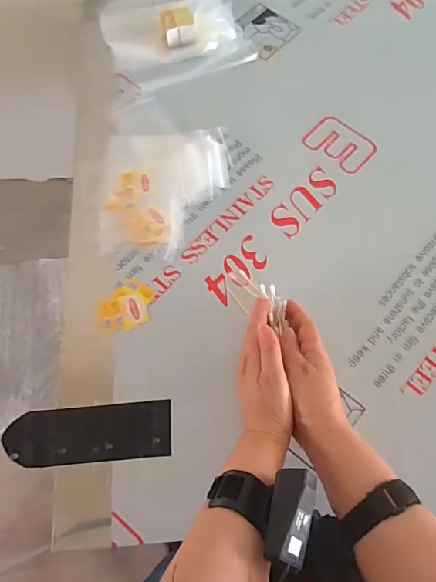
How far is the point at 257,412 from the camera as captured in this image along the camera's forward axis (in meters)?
0.41

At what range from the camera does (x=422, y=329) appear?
0.51 metres

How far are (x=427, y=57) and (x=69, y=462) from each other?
0.76 m

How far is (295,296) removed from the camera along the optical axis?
0.53 metres

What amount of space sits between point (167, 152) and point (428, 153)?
0.37m

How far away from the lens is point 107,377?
1.647ft

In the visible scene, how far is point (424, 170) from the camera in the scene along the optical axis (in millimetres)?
593

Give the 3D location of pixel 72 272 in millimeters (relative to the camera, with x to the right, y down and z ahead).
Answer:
(-176, -22, 545)

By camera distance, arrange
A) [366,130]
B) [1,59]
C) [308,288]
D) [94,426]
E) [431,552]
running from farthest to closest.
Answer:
[1,59] → [366,130] → [308,288] → [94,426] → [431,552]

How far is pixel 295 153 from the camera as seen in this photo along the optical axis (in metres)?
0.61

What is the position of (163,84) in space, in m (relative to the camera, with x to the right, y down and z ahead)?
(-0.077, -0.302, 0.654)

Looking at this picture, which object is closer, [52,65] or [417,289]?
[417,289]

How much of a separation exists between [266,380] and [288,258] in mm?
190

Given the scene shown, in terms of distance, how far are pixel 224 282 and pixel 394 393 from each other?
0.24 meters

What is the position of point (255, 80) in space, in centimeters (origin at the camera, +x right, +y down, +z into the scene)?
(5.9, -31.7, 66.2)

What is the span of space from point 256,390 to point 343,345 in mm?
146

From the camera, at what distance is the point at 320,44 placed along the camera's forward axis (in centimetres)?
68.4

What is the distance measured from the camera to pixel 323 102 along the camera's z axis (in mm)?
648

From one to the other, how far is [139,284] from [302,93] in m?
0.38

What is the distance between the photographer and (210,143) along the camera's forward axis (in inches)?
23.82

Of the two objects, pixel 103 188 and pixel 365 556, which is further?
pixel 103 188

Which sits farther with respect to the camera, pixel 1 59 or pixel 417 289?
pixel 1 59

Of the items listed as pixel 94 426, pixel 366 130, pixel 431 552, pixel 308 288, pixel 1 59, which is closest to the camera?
pixel 431 552
